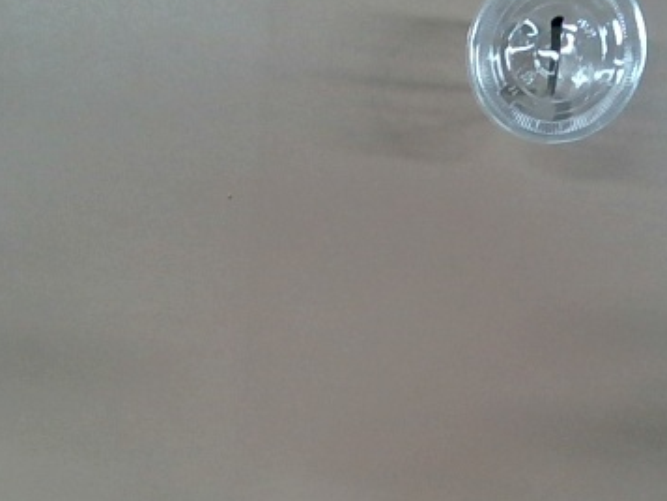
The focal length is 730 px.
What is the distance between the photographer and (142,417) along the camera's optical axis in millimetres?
640

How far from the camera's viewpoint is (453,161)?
56.8cm

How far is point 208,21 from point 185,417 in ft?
1.072

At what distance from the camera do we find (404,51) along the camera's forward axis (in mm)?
557

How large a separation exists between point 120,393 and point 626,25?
49.0cm

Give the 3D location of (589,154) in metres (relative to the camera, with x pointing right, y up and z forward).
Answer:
(0.197, 0.073, 0.554)

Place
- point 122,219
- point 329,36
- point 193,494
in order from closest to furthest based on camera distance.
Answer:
point 329,36
point 122,219
point 193,494

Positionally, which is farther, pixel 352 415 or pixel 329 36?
pixel 352 415

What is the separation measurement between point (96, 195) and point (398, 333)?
27.0 cm

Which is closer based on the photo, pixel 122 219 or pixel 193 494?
pixel 122 219

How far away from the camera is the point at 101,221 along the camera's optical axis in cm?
60.9

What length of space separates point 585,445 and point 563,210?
0.676 feet

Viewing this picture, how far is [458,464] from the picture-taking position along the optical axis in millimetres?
616

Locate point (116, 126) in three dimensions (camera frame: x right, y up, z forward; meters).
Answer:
(-0.169, 0.096, 0.593)

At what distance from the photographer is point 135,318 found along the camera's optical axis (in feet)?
2.043

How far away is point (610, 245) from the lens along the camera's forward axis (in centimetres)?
56.5

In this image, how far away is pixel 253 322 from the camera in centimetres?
61.1

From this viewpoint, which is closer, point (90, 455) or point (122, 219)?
point (122, 219)

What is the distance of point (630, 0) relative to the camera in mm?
396

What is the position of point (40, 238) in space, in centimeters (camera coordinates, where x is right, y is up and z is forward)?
(-24.2, 0.8, 61.9)

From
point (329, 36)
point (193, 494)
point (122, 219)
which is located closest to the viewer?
point (329, 36)

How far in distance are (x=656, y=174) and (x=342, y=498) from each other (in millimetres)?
380

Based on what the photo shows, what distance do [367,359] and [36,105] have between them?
1.088ft
